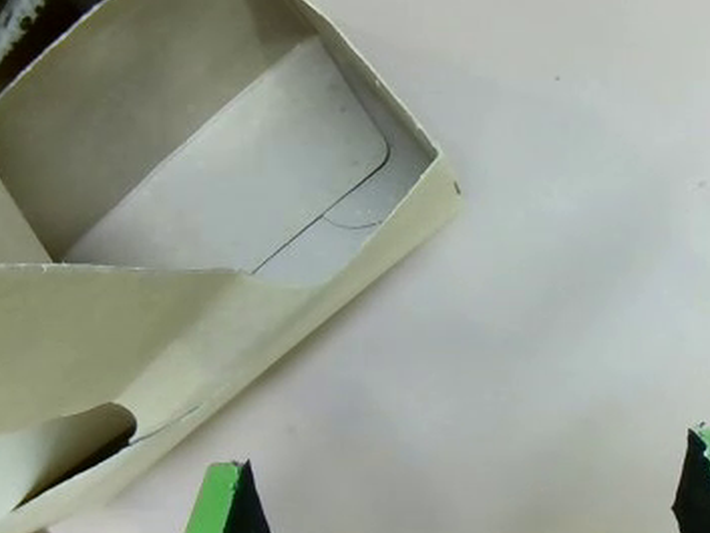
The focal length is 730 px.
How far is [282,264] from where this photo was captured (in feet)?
0.844

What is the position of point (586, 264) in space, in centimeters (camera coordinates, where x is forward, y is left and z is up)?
(23.2, -7.6, 0.1)

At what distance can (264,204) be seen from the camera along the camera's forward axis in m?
0.261

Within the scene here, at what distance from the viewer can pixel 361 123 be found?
0.833 feet

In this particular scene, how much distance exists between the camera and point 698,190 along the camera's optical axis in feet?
0.735

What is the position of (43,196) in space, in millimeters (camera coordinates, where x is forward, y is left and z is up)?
(230, 105, 24)

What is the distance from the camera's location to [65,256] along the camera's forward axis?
27.7 centimetres

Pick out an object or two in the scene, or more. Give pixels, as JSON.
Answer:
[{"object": "low brown cardboard carrier", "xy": [27, 334]}]

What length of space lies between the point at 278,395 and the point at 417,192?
0.096 meters

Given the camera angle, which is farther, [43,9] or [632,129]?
[632,129]

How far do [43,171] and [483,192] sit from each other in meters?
0.145

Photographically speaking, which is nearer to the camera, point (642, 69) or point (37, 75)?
point (37, 75)

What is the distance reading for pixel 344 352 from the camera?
0.249m

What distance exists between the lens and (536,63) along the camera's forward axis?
9.49 inches

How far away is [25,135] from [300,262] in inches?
4.10

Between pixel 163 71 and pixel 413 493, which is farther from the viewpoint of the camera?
pixel 413 493

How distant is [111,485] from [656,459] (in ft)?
0.636

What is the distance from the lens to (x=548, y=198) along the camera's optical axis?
0.776 ft
